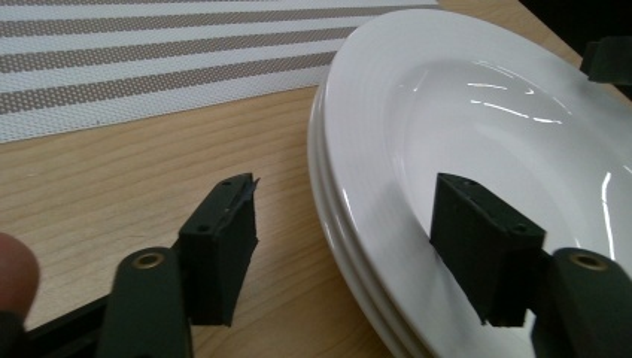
Prompt: distance from camera to the point at (330, 72)? Answer in cm. Roughly is fine. Answer in JSON.
Response: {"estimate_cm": 13}

Prompt: Seen from the camera, which is farther off, the point at (273, 237) or the point at (437, 88)? Answer in JSON.
Response: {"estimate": "point at (437, 88)"}

Prompt: Compute the depth of the point at (400, 294) in camera coordinates. Answer in cm. Roughly is fine. Answer in JSON.
Response: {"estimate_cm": 9}

